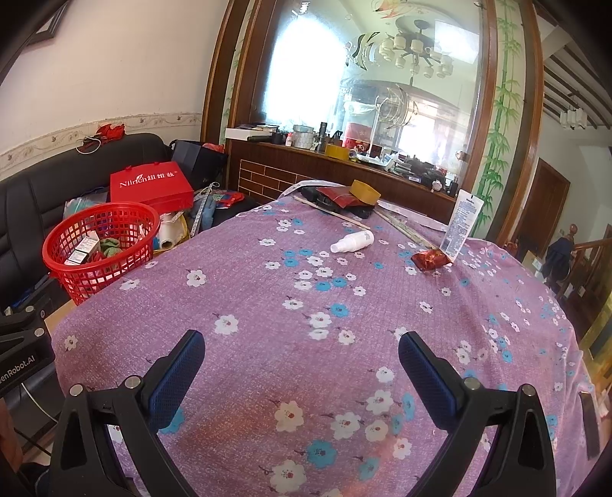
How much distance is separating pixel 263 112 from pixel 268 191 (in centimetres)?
56.5

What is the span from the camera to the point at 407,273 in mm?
369

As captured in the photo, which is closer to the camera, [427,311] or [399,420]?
[399,420]

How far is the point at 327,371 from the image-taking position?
0.192 meters

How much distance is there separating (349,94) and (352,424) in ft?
4.093

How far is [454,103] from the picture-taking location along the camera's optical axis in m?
0.713

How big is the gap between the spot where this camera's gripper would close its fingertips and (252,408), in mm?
82

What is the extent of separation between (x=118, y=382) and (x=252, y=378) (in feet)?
0.375

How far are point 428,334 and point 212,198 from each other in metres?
1.075

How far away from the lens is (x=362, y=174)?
884 mm

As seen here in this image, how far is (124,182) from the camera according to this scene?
72.9 centimetres

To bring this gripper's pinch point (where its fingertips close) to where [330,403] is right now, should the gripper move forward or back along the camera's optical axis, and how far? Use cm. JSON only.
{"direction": "forward", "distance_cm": 3.5}

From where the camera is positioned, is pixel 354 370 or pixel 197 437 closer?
pixel 197 437

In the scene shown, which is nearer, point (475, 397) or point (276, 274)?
point (475, 397)

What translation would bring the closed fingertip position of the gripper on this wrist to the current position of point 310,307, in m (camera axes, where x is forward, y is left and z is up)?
(0.131, -0.008, -0.011)

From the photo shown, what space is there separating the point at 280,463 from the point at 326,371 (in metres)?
0.094

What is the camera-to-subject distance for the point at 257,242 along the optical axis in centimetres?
36.0

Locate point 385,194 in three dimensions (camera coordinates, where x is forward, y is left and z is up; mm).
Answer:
(877, -338, 281)

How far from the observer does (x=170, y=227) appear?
771mm

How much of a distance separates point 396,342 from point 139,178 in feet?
3.482

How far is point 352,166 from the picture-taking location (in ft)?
2.910

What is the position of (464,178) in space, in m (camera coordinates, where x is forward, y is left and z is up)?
(0.742, -0.660, 0.349)

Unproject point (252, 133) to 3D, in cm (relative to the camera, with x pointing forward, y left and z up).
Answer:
(102.2, 24.6, 65.1)

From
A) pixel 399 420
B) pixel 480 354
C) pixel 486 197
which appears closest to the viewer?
pixel 399 420

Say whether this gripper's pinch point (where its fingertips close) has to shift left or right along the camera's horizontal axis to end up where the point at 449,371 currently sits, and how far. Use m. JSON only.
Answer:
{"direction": "right", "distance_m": 0.053}

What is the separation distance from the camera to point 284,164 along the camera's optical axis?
1.033 meters

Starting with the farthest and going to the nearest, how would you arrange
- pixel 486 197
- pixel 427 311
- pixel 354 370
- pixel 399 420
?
1. pixel 486 197
2. pixel 427 311
3. pixel 354 370
4. pixel 399 420
